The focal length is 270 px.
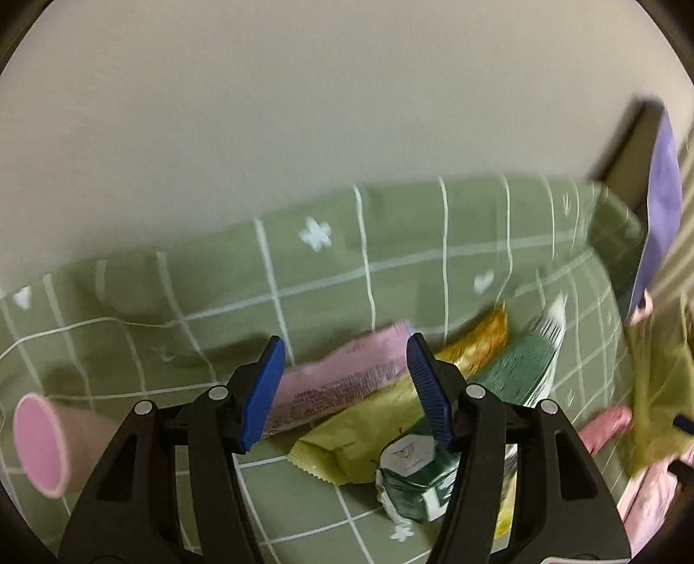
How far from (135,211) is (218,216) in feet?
0.13

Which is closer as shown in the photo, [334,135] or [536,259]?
[334,135]

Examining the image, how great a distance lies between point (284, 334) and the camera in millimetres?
130

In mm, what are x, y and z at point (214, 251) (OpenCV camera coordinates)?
(-56, -11, 105)

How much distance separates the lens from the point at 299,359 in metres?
0.14

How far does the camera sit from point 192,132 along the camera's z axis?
0.247 feet

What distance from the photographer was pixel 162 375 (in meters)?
0.12

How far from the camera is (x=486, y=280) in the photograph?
15.0 centimetres

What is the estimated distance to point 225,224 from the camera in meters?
0.11

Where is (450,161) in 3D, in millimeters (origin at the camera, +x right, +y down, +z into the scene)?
(59, -64, 129)

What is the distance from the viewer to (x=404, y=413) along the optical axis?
11.7 centimetres

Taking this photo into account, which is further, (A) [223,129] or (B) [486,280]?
(B) [486,280]

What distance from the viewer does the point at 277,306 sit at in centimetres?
12.3

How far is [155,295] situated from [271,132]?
0.285ft

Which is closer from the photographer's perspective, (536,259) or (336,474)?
(336,474)

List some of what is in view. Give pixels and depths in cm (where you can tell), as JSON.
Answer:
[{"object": "yellow-green wrapper", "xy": [359, 438], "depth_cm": 10.9}, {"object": "green checked cover", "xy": [321, 277], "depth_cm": 12.6}, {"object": "pink wrapper", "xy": [342, 377], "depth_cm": 12.7}, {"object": "pink-ended roll", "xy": [39, 447]}, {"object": "small green-and-white carton", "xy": [412, 482], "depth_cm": 7.2}, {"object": "green packet", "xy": [515, 369], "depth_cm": 10.9}]

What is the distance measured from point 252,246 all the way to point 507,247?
147 mm

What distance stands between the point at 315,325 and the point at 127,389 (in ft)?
0.40
